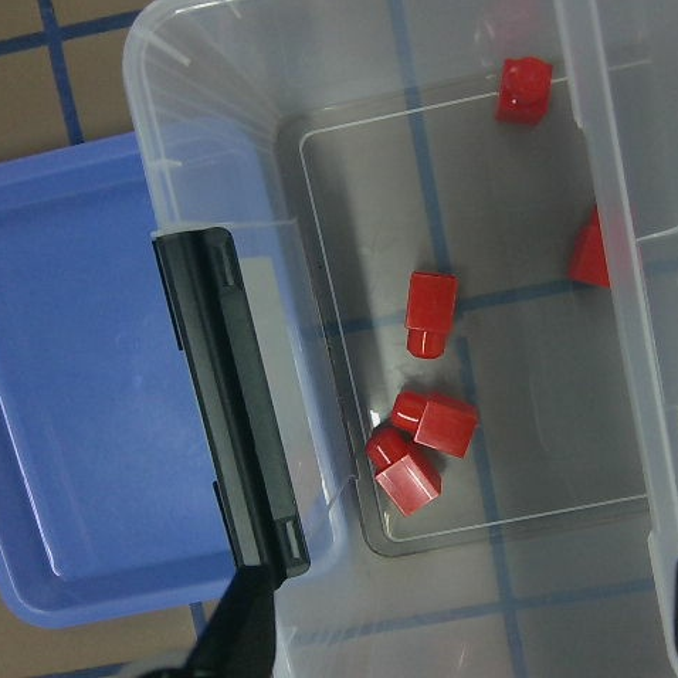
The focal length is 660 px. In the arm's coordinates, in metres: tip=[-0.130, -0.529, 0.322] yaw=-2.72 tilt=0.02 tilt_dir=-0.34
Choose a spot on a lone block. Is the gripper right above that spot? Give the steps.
Lone block: pixel (430, 314)
Spot straight below the gripper: (447, 377)
Gap right in the picture ~ -0.011 m
Gap up in the picture ~ 0.048 m
Picture right, in the arm's axes = (cos(yaw), sin(yaw)) = (cos(-2.72), sin(-2.72)) = (-0.912, -0.409)
Picture up, in the arm's axes = (-sin(yaw), cos(yaw)) = (0.409, -0.912)
Move = gap right * picture right + gap up * picture up = -0.011 * (-0.912, -0.409) + 0.048 * (0.409, -0.912) = (0.030, -0.039) m
Goal = tip + move = (-0.130, -0.529) + (0.030, -0.039) = (-0.100, -0.568) m
Distance to move = sqrt(0.030**2 + (-0.039)**2) = 0.049 m
Lined up (within 0.02 m)? 0.049 >= 0.02, so no
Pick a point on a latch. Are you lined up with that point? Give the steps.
Latch: pixel (233, 409)
Spot straight below the gripper: (447, 377)
Gap right in the picture ~ -0.103 m
Gap up in the picture ~ 0.013 m, after correcting for the viewing angle (in raw pixels, the point is below the landing spot)
Picture right, in the arm's axes = (cos(yaw), sin(yaw)) = (cos(-2.72), sin(-2.72)) = (-0.912, -0.409)
Picture up, in the arm's axes = (-sin(yaw), cos(yaw)) = (0.409, -0.912)
Move = gap right * picture right + gap up * picture up = -0.103 * (-0.912, -0.409) + 0.013 * (0.409, -0.912) = (0.099, 0.030) m
Goal = tip + move = (-0.130, -0.529) + (0.099, 0.030) = (-0.031, -0.499) m
Distance to move = sqrt(0.099**2 + 0.030**2) = 0.103 m
Lined up (within 0.02 m)? 0.103 >= 0.02, so no
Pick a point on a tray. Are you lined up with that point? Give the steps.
Tray: pixel (61, 424)
Spot straight below the gripper: (447, 377)
Gap right in the picture ~ -0.286 m
Gap up in the picture ~ -0.032 m
Picture right, in the arm's axes = (cos(yaw), sin(yaw)) = (cos(-2.72), sin(-2.72)) = (-0.912, -0.409)
Picture up, in the arm's axes = (-sin(yaw), cos(yaw)) = (0.409, -0.912)
Move = gap right * picture right + gap up * picture up = -0.286 * (-0.912, -0.409) + (-0.032) * (0.409, -0.912) = (0.248, 0.146) m
Goal = tip + move = (-0.130, -0.529) + (0.248, 0.146) = (0.118, -0.383) m
Distance to move = sqrt(0.248**2 + 0.146**2) = 0.288 m
Lined up (within 0.02 m)? 0.288 >= 0.02, so no
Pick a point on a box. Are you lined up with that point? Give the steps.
Box: pixel (219, 61)
Spot straight below the gripper: (447, 377)
Gap right in the picture ~ -0.114 m
Gap up in the picture ~ 0.183 m
Picture right, in the arm's axes = (cos(yaw), sin(yaw)) = (cos(-2.72), sin(-2.72)) = (-0.912, -0.409)
Picture up, in the arm's axes = (-sin(yaw), cos(yaw)) = (0.409, -0.912)
Move = gap right * picture right + gap up * picture up = -0.114 * (-0.912, -0.409) + 0.183 * (0.409, -0.912) = (0.179, -0.120) m
Goal = tip + move = (-0.130, -0.529) + (0.179, -0.120) = (0.049, -0.649) m
Distance to move = sqrt(0.179**2 + (-0.120)**2) = 0.216 m
Lined up (within 0.02 m)? 0.216 >= 0.02, so no
